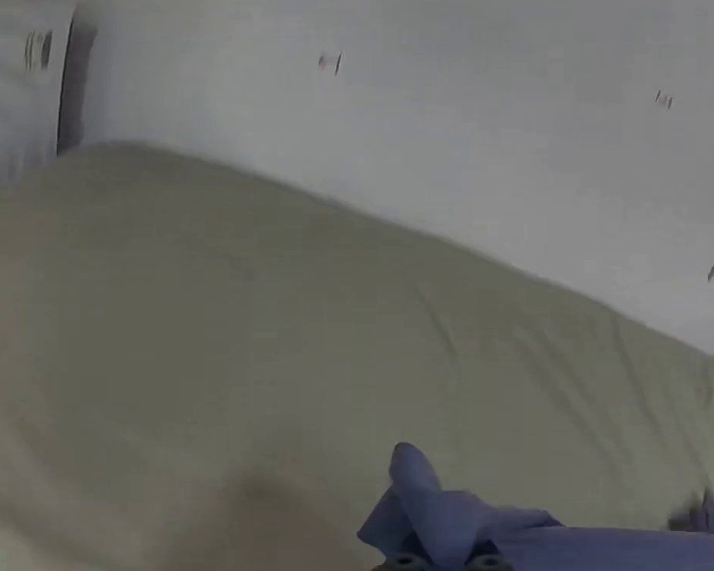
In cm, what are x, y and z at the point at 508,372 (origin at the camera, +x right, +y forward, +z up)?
(18.0, 49.1, -10.3)

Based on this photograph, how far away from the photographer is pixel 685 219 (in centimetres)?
76.9

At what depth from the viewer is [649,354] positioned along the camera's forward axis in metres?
0.681

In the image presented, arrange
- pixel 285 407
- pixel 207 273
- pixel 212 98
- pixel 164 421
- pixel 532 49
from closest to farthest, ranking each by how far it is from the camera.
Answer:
pixel 164 421
pixel 285 407
pixel 207 273
pixel 532 49
pixel 212 98

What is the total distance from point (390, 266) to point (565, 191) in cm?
43.3

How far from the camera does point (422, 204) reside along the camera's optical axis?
0.884 metres

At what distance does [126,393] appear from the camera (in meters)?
0.317

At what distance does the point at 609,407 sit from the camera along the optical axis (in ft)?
1.570

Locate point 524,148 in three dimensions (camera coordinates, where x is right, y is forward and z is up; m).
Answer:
(0.318, 0.798, 0.281)

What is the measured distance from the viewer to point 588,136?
2.487 ft

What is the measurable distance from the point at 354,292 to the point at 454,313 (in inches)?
5.63

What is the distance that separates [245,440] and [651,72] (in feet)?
3.036

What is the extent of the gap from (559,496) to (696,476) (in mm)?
255

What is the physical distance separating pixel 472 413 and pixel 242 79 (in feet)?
2.617

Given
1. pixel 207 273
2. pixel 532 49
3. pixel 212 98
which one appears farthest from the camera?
pixel 212 98

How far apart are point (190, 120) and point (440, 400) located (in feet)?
2.697

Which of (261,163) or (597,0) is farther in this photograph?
(261,163)

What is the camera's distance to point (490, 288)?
0.699 m

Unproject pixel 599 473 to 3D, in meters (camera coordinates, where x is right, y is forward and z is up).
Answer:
(0.244, 0.366, -0.190)

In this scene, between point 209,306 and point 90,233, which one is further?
point 90,233

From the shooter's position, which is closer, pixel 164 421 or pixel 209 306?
pixel 164 421

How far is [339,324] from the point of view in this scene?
1.585ft

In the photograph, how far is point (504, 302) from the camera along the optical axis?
66.8cm
